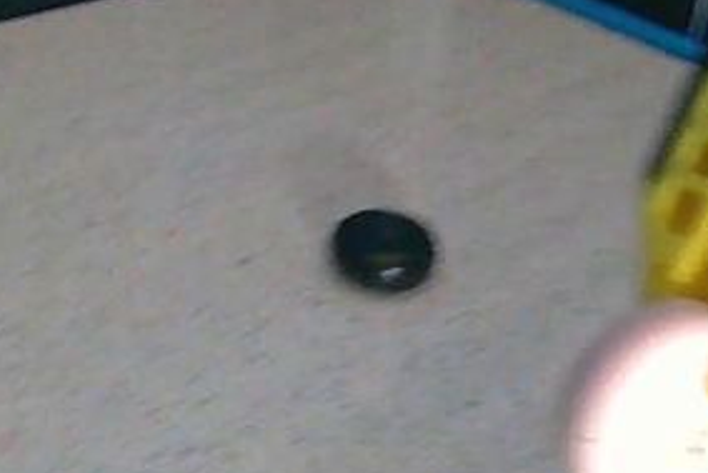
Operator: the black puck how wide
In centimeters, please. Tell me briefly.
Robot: For the black puck, the width is 4.6 cm.
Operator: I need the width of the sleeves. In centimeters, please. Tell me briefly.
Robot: I don't see any sleeves in this image.
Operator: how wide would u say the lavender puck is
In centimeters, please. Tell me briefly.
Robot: This image doesn't seem to have a lavender puck in it.
